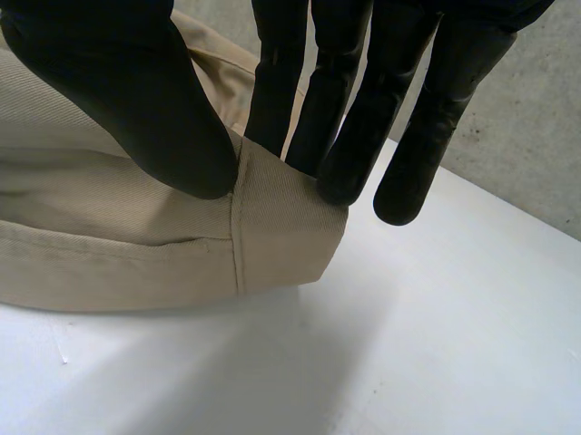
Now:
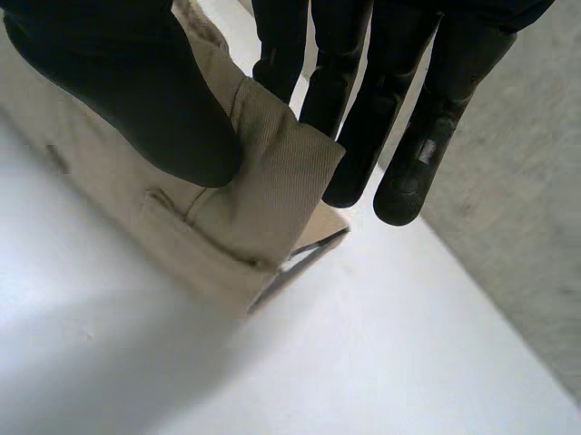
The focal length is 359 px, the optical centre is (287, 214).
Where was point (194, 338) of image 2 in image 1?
[220, 332]
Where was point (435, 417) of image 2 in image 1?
[547, 348]
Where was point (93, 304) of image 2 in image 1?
[69, 323]
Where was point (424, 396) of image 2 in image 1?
[524, 329]
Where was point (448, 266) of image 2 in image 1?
[482, 198]
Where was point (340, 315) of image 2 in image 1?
[391, 266]
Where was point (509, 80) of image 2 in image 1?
out of view
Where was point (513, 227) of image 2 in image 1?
[534, 133]
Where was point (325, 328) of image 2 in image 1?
[379, 283]
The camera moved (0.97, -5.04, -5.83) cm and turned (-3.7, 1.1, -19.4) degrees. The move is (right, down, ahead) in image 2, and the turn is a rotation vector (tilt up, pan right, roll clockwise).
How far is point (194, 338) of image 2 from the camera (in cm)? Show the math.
Match in image 1: (220, 332)
Lens distortion: small
With the camera's turn undone = (220, 332) rotated by (3.7, -1.1, 19.4) degrees = (183, 278)
Disparity in y = 278 - 338 = -60 px
Pixels from centre = 278 - 214 = 64 px
Depth = (focal length × move down - pixels from centre × move ahead) / disparity = (359 × (-5.04) - 64 × (-5.83)) / (-60) = (-1809.36 - (-373.12)) / (-60) = -1436.24 / (-60) = 23.9 cm
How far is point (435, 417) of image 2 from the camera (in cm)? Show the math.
Match in image 1: (547, 348)
Lens distortion: small
With the camera's turn undone = (547, 348) rotated by (3.7, -1.1, 19.4) degrees = (477, 395)
Disparity in x = 477 - 435 = 42 px
Pixels from centre = 477 - 287 = 190 px
Depth = (focal length × move right - pixels from centre × move ahead) / disparity = (359 × 0.97 - 190 × (-5.83)) / 42 = (348.23 - (-1107.7)) / 42 = 1455.93 / 42 = 34.7 cm
